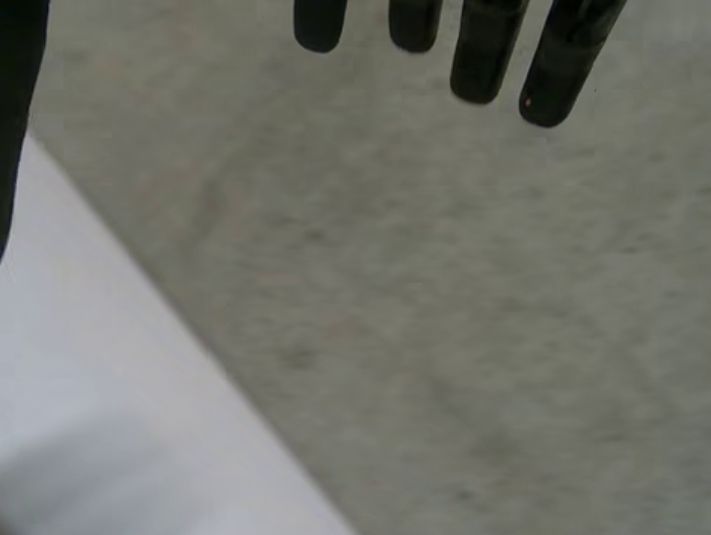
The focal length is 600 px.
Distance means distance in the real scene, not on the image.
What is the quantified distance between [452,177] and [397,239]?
7.8 cm

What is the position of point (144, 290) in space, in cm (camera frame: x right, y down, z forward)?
(-21.6, 2.4, 59.3)

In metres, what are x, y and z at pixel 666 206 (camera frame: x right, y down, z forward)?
(0.272, -0.054, 0.546)

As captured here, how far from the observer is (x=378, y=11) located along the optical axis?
0.588 m

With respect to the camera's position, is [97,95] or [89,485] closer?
[89,485]

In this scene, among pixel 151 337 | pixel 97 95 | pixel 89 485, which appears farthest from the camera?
pixel 97 95

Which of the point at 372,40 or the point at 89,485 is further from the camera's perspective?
the point at 372,40

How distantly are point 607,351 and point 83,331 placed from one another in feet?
1.475

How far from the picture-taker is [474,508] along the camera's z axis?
571 millimetres

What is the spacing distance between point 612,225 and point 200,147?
1.343 feet

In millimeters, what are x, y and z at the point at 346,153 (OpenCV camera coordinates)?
(-10, -114, 593)

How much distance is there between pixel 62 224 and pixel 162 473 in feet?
0.917

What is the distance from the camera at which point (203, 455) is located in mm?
464

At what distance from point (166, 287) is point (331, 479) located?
261 millimetres

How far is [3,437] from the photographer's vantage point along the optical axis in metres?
0.326

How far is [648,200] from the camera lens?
548 mm

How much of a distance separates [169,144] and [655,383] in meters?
0.524

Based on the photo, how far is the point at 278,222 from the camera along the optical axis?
604 millimetres

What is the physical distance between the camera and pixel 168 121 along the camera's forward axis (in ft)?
2.050

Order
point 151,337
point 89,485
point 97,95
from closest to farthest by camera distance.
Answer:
point 89,485
point 151,337
point 97,95

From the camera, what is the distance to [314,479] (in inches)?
23.48

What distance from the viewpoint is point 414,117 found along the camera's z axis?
58.2 cm

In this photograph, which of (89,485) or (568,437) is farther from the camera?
(568,437)
